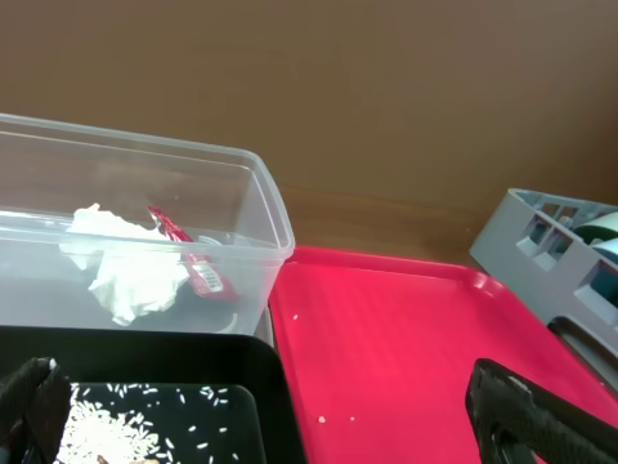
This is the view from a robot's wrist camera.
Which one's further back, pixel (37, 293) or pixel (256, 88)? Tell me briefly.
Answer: Out of pixel (37, 293) and pixel (256, 88), the one further from the camera is pixel (256, 88).
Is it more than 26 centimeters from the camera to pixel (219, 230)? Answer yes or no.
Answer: Yes
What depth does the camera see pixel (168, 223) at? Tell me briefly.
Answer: In camera coordinates, pixel (168, 223) has a depth of 39.2 centimeters.
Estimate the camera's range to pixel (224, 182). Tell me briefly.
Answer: Seen from the camera, pixel (224, 182) lies at a depth of 42.4 centimeters.
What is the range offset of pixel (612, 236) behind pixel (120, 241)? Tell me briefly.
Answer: From the viewpoint, pixel (612, 236) is farther than pixel (120, 241) by approximately 25.3 centimeters.
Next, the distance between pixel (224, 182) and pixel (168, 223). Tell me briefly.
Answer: Pixel (168, 223) lies at a distance from pixel (224, 182) of about 7.3 centimeters.
